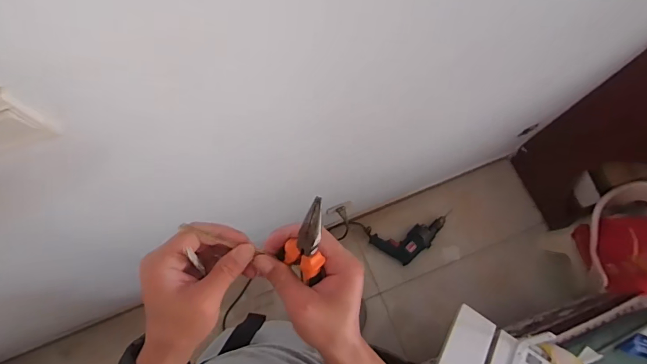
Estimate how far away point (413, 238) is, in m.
1.56
